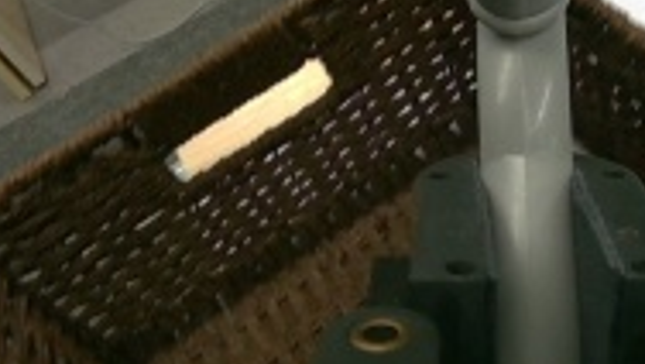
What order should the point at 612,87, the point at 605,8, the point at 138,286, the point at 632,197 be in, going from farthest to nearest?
the point at 138,286 → the point at 612,87 → the point at 605,8 → the point at 632,197

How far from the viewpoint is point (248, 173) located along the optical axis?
358 millimetres

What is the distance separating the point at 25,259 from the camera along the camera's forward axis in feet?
1.10

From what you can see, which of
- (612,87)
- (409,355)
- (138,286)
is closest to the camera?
(409,355)

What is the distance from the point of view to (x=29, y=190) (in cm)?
31.6

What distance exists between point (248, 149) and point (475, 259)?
278mm

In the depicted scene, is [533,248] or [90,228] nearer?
[533,248]

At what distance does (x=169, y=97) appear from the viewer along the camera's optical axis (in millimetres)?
317

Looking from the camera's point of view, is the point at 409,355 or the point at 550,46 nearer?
the point at 409,355

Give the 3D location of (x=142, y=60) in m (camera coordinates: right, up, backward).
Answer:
(-0.372, 0.261, -1.676)

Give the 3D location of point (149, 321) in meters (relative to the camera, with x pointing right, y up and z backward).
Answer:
(-0.081, -0.067, -0.383)

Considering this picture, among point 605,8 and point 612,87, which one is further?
point 612,87

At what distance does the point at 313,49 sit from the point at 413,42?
0.176 ft

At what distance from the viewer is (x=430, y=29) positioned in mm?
353

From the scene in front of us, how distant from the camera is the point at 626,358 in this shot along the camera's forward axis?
76 millimetres

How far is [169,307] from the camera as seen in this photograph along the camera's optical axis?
0.39 m

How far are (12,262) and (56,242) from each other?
18mm

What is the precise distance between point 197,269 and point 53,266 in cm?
6.5

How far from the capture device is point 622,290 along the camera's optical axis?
74 millimetres

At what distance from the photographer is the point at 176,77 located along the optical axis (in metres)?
0.32

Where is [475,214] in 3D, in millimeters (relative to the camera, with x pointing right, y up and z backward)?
(19, -4, -91)

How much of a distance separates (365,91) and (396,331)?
292mm

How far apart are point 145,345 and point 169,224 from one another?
0.07 meters
